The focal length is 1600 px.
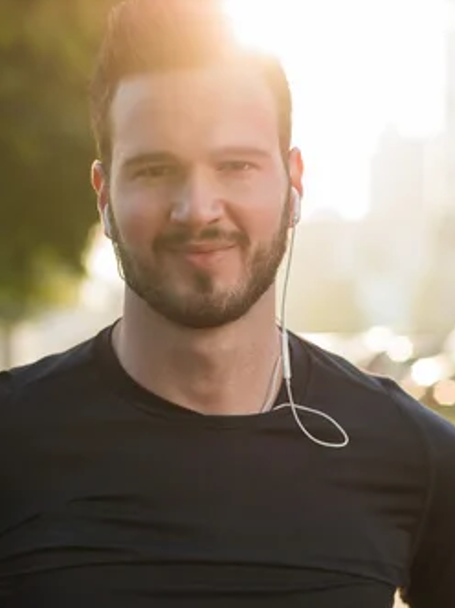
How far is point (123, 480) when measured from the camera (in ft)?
6.65

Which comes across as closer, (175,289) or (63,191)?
(175,289)

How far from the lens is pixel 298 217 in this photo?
88.5 inches

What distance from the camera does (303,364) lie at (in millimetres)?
2232

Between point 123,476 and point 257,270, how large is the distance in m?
0.32

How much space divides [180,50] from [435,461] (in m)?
0.65

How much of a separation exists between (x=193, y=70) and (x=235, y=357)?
1.23 ft

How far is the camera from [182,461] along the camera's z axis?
204 cm

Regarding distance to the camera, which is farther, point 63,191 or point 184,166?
point 63,191

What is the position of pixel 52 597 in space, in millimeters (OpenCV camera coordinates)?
(-219, 367, 1976)

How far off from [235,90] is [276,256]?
8.7 inches

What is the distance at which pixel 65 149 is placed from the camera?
71.5ft

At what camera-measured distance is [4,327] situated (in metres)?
63.0

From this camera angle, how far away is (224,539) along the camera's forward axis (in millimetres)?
2010

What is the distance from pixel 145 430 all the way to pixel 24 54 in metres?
15.1

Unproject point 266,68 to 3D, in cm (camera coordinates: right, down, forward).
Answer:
(5, -31, 214)

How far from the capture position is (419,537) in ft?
7.19

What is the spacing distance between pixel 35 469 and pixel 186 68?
55 centimetres

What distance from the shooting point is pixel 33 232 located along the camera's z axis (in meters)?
25.3

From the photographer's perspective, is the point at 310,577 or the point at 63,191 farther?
the point at 63,191

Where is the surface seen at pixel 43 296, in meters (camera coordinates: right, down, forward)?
(-4.47, -0.18, 38.63)
